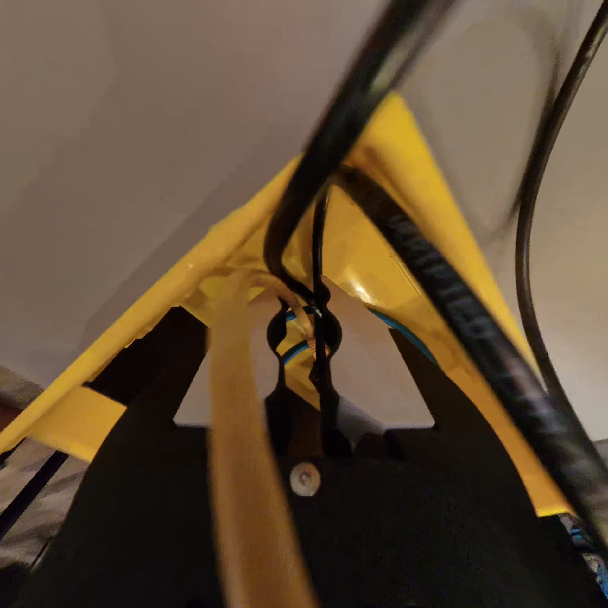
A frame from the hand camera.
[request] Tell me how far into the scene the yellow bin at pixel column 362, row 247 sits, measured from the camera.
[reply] about 6.0 inches
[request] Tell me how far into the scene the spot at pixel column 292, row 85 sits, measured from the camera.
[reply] about 4.4 inches
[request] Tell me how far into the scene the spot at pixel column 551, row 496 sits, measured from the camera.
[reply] about 5.3 inches
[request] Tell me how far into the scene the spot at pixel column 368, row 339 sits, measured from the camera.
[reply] about 3.5 inches
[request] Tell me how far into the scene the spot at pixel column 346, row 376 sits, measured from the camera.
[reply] about 3.0 inches
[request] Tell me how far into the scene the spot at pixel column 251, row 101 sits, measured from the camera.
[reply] about 4.6 inches
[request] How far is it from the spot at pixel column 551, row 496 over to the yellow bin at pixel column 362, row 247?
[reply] about 6.6 inches
